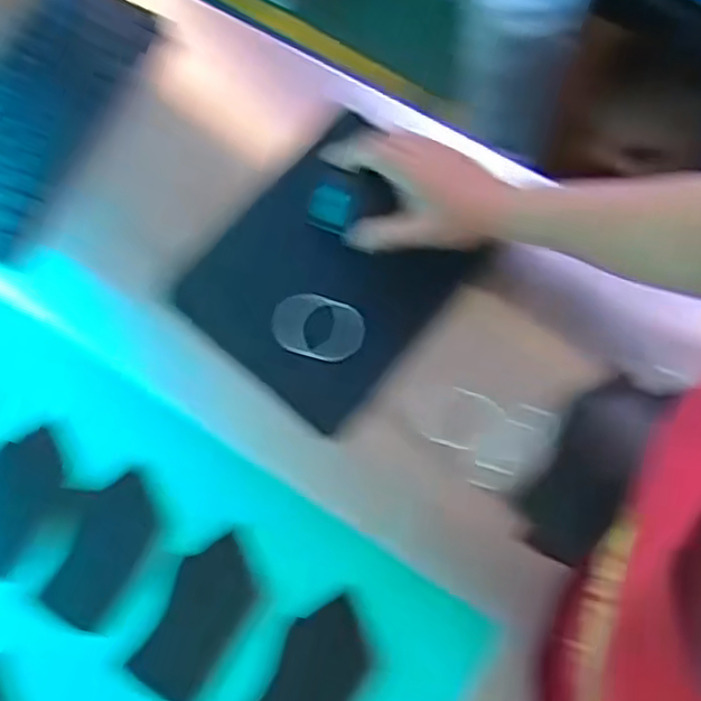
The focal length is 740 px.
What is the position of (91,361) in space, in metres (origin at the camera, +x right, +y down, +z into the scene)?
(-0.218, 0.008, 0.645)

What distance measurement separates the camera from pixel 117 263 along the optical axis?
683mm

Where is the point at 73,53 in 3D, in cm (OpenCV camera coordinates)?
(-26.1, -28.3, 70.9)

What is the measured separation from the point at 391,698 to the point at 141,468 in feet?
0.888

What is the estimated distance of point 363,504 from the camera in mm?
592

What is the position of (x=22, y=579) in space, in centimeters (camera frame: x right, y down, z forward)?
(-26.3, 18.4, 62.8)

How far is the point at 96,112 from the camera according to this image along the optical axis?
2.346 ft

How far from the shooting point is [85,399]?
0.646 m

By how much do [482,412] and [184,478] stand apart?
9.89 inches

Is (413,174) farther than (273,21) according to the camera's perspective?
No

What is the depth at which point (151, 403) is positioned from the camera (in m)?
0.634

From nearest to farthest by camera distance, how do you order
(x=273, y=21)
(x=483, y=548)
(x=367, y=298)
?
1. (x=483, y=548)
2. (x=367, y=298)
3. (x=273, y=21)

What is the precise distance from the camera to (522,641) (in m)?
0.552

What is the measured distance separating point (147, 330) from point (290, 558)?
0.222m

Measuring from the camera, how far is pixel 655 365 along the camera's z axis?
600 mm

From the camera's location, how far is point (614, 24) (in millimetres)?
953

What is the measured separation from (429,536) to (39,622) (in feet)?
1.044

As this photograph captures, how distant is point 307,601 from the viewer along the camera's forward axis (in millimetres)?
599

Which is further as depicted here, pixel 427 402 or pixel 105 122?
pixel 105 122

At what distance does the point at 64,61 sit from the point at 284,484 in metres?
0.449

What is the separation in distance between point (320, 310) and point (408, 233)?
0.340 ft

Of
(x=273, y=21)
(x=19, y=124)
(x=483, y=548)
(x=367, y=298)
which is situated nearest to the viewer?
(x=483, y=548)
